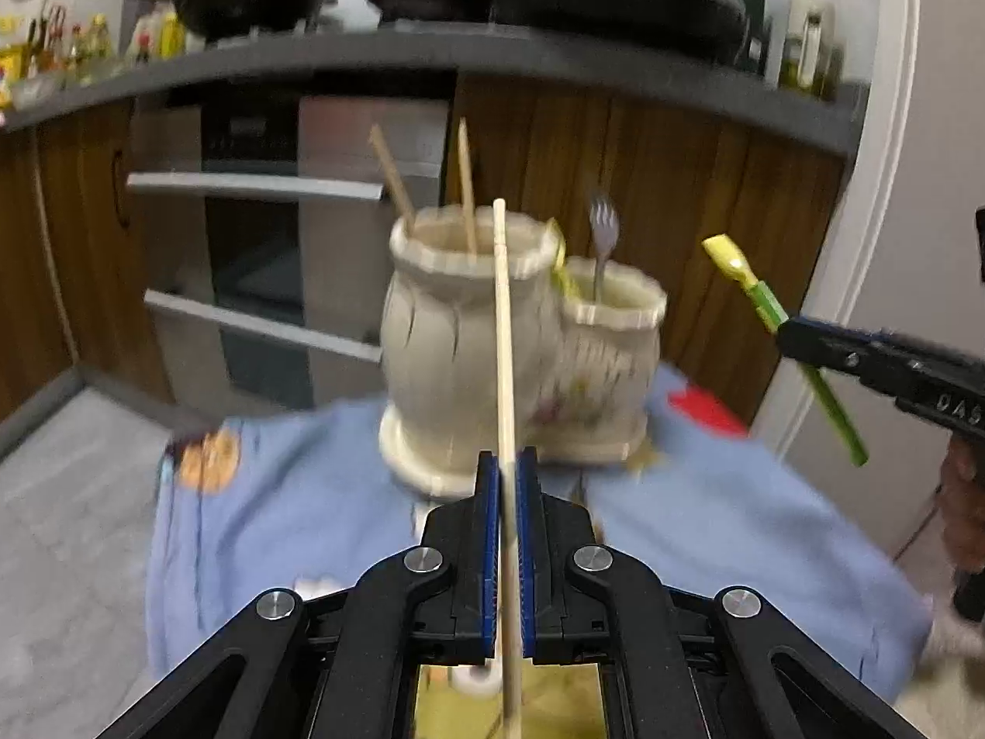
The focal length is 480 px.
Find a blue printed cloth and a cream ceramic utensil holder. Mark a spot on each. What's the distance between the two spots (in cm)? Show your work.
Blue printed cloth: pixel (313, 507), depth ≈ 25.0 cm
Cream ceramic utensil holder: pixel (589, 416), depth ≈ 28.4 cm
Offset in the image plane ≈ 17.0 cm
Depth offset = 28.4 - 25.0 = 3.4 cm
Total distance = sqrt(offset in the image plane^2 + depth offset^2) = sqrt(17.0^2 + 3.4^2) = 17.3 cm
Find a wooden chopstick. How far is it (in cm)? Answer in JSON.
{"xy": [507, 419], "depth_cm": 13.7}
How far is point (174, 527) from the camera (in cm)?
21.0
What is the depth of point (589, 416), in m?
0.284
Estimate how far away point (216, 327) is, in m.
0.701
